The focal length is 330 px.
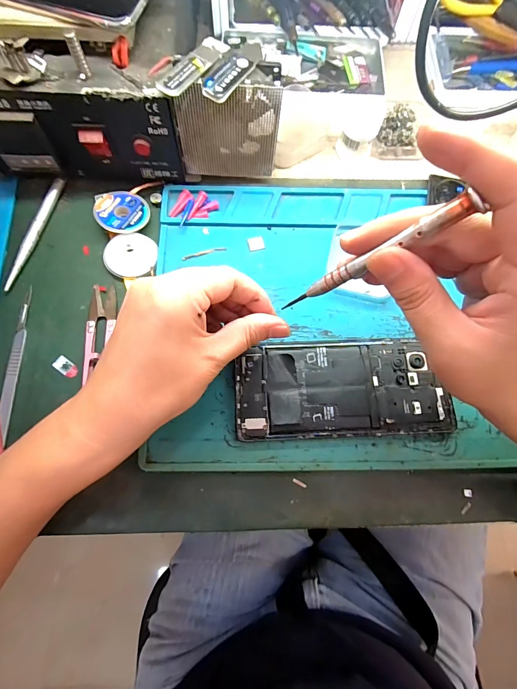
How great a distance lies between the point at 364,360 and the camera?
10.14 inches

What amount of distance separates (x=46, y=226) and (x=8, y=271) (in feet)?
0.16

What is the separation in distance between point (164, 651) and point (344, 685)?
0.712 ft

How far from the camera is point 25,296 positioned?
273 mm

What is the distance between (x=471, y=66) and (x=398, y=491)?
45.8cm

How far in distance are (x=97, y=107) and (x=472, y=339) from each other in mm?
282

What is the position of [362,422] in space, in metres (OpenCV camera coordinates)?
(0.077, 0.058, 0.244)

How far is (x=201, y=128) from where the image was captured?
0.27 meters

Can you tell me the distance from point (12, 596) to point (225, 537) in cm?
76.9

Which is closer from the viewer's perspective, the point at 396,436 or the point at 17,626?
the point at 396,436

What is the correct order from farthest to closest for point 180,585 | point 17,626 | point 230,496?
point 17,626, point 180,585, point 230,496

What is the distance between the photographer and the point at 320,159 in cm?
32.7

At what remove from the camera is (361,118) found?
0.32 metres

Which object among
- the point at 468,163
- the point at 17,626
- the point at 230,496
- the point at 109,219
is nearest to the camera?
the point at 468,163

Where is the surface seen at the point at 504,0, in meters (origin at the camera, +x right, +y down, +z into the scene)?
(0.262, -0.366, 0.351)

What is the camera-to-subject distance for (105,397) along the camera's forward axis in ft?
0.57

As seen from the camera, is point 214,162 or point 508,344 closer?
point 508,344

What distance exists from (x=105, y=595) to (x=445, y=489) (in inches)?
39.30

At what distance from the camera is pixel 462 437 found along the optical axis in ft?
0.82

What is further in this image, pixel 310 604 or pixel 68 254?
pixel 310 604

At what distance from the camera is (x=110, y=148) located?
0.876 feet

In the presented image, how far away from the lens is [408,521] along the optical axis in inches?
9.11

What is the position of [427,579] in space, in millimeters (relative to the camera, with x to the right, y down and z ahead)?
(219, 303, 426)
